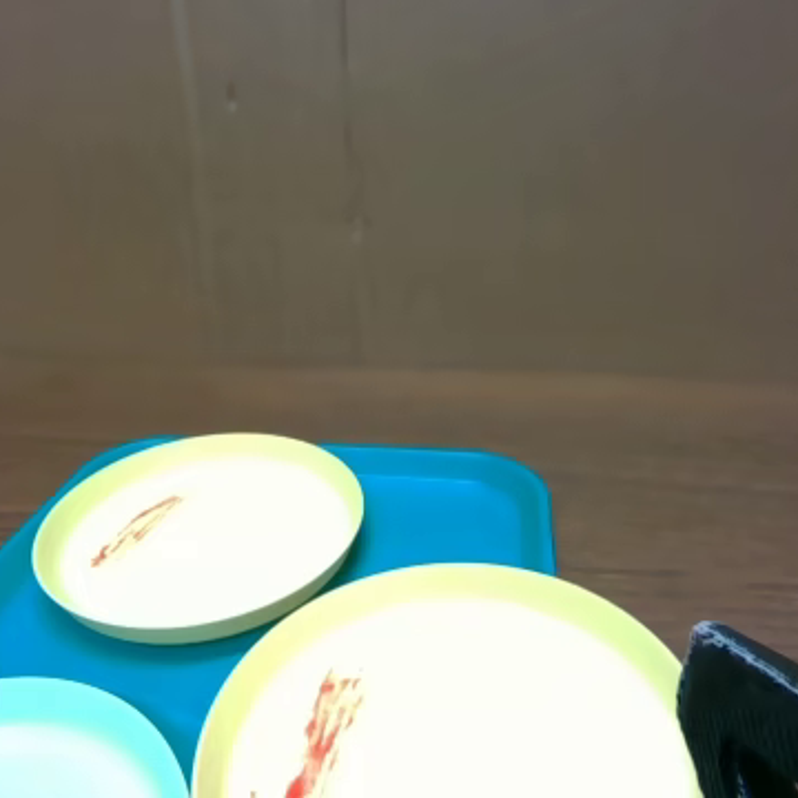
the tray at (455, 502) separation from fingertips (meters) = 0.357
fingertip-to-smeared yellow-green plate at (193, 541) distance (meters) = 0.340
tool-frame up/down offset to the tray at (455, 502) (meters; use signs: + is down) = 0.172
